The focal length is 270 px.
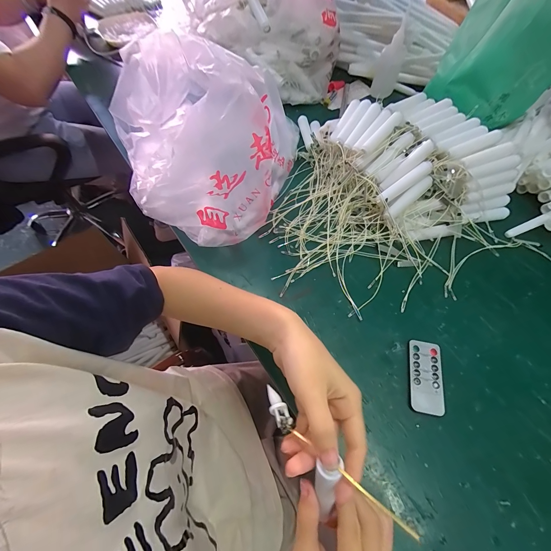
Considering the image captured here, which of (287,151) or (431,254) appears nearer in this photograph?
(431,254)

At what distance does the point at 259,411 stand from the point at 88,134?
1074mm

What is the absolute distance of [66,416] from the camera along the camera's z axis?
205 mm

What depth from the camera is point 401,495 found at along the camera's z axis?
11.25 inches

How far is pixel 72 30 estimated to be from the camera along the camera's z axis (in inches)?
28.44

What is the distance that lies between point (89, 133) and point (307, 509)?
1.219 metres

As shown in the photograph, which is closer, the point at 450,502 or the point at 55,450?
the point at 55,450

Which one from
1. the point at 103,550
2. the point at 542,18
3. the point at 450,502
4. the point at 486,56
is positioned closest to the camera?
the point at 103,550

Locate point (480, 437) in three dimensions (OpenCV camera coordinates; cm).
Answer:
(23.2, 18.3, 31.0)

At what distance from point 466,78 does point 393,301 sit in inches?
16.87

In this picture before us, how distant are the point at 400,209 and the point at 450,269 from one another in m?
0.117

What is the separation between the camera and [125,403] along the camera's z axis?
26.9cm

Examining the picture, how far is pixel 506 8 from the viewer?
1.385 feet

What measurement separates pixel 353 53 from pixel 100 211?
1.304 m

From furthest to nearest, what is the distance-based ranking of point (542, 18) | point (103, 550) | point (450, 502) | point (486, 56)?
point (486, 56)
point (542, 18)
point (450, 502)
point (103, 550)

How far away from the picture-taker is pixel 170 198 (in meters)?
0.356

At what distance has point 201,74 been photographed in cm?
28.3

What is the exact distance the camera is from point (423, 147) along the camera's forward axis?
1.305ft

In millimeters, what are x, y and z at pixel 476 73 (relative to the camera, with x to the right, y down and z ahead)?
(343, -345, 468)

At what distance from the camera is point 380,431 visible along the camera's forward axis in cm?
31.2

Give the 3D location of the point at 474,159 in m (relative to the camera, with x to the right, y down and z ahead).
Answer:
(0.296, -0.172, 0.409)

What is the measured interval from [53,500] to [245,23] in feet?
2.368

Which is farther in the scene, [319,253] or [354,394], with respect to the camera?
[319,253]
